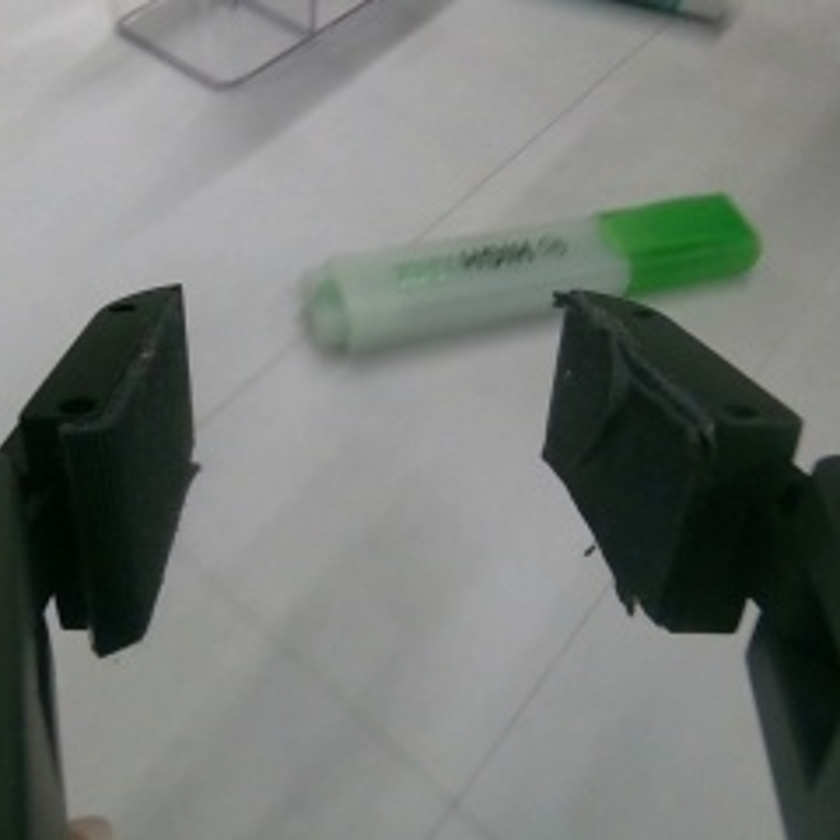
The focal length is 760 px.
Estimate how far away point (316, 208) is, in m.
0.218
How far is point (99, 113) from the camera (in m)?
0.239
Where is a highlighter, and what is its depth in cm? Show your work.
Pixel: (533, 271)
Edges: (522, 227), (537, 317)
Size in pixels = sqrt((537 - 522)^2 + (317 - 227)^2) = 91 px
True size: about 2.4 cm
Distance = focal length * true size / size in pixels = 760 * 2.4 / 91 = 20.0 cm
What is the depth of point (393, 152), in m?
0.232
